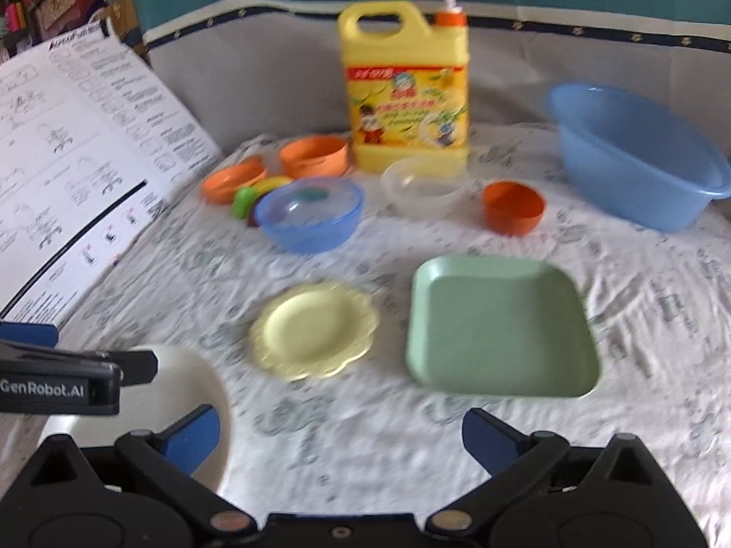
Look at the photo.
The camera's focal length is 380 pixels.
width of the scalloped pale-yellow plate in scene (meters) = 0.10
